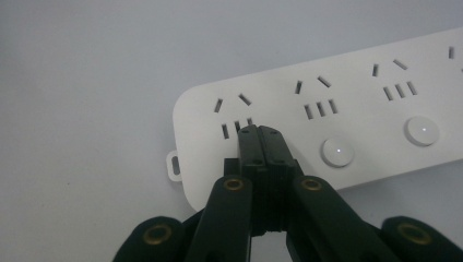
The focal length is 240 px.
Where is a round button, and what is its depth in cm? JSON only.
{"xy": [336, 149], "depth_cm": 10.7}
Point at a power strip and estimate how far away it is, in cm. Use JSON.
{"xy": [361, 107], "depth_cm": 11.5}
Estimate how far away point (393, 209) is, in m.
0.129
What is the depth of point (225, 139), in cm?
11.3
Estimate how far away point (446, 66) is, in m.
0.120
